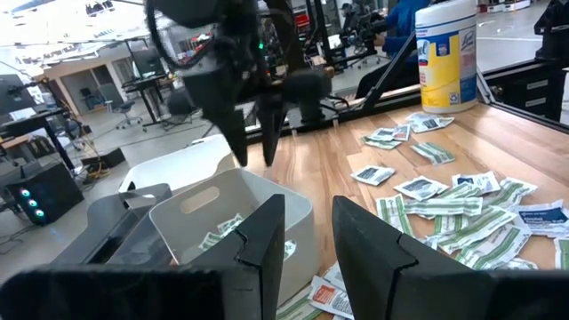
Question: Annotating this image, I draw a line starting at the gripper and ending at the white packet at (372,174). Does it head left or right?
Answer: right

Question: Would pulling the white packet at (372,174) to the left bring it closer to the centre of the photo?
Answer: yes

